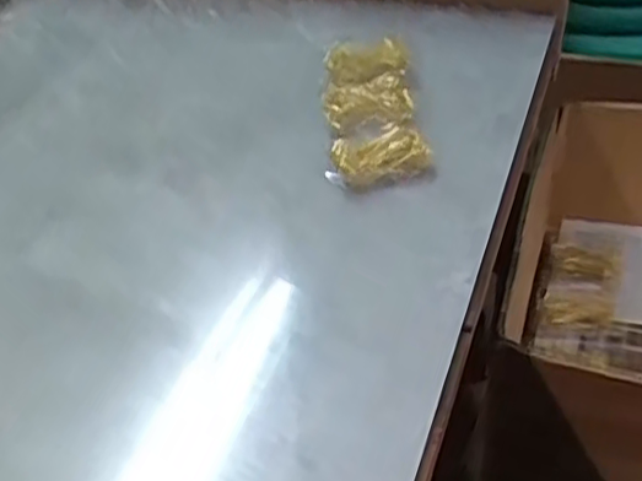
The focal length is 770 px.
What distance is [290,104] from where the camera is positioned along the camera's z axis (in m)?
0.670

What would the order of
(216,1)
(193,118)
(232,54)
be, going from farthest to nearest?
(216,1) > (232,54) > (193,118)

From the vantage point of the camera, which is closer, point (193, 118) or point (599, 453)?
point (599, 453)

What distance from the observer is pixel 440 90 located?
720mm

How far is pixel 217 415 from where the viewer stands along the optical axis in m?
0.420

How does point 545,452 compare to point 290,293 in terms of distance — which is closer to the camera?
point 290,293

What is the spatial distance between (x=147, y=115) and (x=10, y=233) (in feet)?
0.514

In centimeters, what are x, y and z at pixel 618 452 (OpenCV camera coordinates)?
(22.3, 15.9, 57.4)

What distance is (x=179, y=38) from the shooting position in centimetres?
77.9

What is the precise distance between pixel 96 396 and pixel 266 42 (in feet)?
1.397

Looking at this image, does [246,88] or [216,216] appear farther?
[246,88]

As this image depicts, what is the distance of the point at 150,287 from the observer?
0.513 meters

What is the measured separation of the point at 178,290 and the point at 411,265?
15.4 cm

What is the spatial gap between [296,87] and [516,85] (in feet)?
0.633

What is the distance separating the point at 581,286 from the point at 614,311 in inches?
1.84

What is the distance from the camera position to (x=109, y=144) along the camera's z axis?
648 mm

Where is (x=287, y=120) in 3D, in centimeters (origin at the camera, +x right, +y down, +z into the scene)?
(-2.7, -9.9, 63.9)

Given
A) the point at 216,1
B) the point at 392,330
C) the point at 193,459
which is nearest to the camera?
the point at 193,459

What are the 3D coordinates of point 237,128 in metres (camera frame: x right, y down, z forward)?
(-0.069, -0.092, 0.640)

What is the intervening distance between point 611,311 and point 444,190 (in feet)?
1.138

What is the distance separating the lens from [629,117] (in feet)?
2.596

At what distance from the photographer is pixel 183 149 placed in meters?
0.628

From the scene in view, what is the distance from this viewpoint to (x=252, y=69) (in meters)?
0.712
